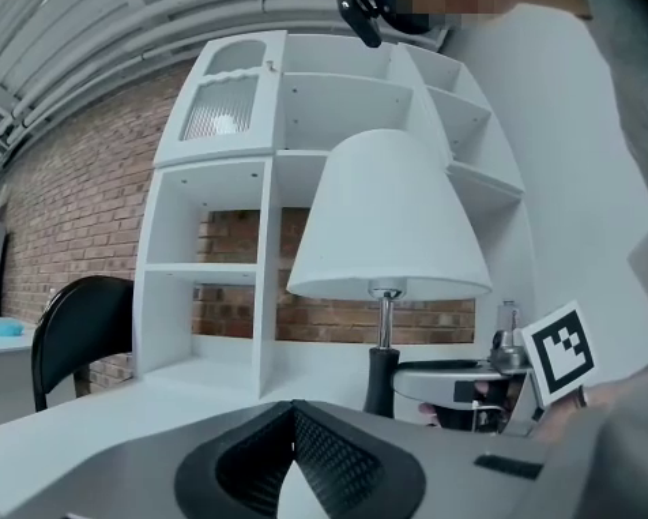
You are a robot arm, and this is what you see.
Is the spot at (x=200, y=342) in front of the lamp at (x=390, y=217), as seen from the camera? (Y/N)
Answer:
N
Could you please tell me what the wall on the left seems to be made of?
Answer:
The wall on the left seems to be made of brick.
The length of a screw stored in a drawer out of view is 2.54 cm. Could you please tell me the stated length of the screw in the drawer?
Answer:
2.54 cm
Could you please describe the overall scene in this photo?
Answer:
A wide-angle view shows a table lamp with a white shade standing on a white surface in front of a white shelving unit. Behind it is a brick wall, with a black chair to the left and a square black-and-white marker to the right. Dark gripper fingers are visible at the bottom edge.
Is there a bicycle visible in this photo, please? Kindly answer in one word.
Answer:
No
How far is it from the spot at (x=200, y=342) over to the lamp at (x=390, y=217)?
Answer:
23.7 inches
